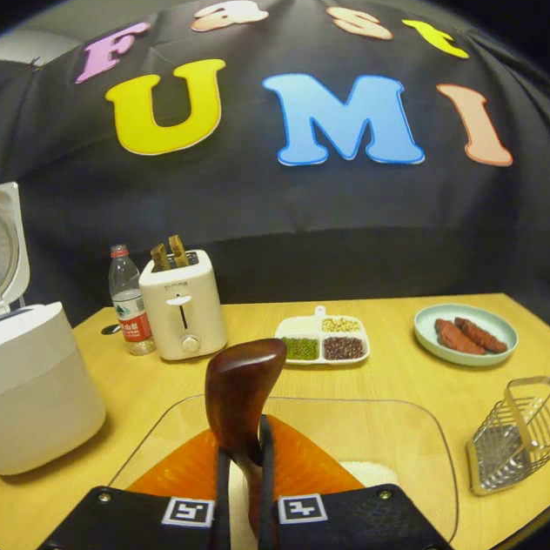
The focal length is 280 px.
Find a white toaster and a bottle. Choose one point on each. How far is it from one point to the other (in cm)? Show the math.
White toaster: at (181, 288), depth ≈ 42.9 cm
Bottle: at (123, 268), depth ≈ 46.3 cm
Offset in the image plane ≈ 12.7 cm
Depth offset = 46.3 − 42.9 = 3.4 cm
Total distance = √(offset in the image plane² + depth offset²) = √(12.7² + 3.4²) = 13.1 cm
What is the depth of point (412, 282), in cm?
60.7
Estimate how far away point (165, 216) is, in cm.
65.9
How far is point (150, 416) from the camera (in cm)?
34.7
